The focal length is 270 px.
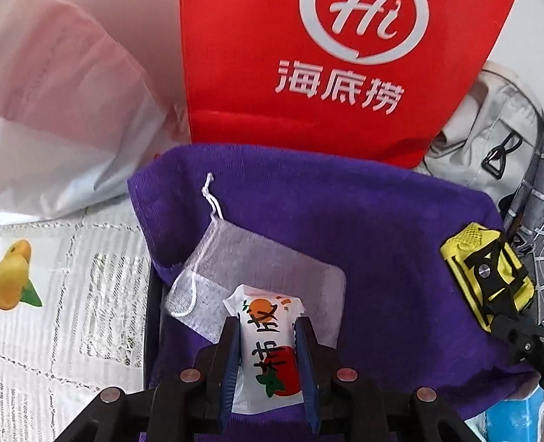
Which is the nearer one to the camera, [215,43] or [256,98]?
[215,43]

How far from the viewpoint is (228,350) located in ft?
0.278

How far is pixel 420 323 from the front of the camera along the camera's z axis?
0.576ft

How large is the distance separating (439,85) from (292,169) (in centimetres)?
14.3

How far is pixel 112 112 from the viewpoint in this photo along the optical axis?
0.147m

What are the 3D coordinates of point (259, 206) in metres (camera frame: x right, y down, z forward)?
(-0.010, -0.011, 0.202)

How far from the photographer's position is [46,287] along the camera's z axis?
0.476 ft

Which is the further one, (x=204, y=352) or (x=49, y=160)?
(x=49, y=160)

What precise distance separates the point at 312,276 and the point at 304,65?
14.5 cm

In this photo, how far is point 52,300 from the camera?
141 millimetres

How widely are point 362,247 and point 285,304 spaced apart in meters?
0.106

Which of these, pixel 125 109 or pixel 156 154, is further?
pixel 156 154

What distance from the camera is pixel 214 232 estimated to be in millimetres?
169

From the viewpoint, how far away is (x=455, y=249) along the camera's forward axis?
8.03 inches

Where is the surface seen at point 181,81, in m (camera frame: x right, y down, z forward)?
(-0.070, -0.114, 0.184)

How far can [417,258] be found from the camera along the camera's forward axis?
207 millimetres

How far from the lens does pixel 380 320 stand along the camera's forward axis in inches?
6.78

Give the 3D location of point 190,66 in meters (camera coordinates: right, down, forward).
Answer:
(-0.055, -0.111, 0.158)

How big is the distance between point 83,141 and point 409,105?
23.7cm

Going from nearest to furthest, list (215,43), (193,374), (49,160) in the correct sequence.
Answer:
(193,374) < (49,160) < (215,43)

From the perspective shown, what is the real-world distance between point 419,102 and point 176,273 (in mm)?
219

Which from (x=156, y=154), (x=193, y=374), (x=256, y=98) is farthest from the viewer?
(x=156, y=154)

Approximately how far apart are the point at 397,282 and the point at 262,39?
202 millimetres
